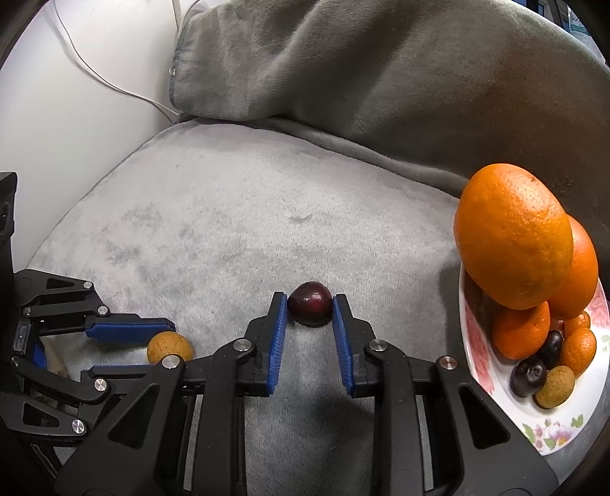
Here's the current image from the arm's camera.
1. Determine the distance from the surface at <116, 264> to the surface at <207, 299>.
10.9 cm
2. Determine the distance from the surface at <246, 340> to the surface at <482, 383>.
10.2 cm
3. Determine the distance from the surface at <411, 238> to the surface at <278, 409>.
13.4 cm
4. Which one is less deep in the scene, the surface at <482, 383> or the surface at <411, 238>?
the surface at <482, 383>
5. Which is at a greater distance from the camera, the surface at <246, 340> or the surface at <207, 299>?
the surface at <207, 299>
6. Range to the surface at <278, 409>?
9.2 cm
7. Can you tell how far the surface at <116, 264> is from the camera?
15.5 cm
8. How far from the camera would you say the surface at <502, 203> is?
6.3 cm
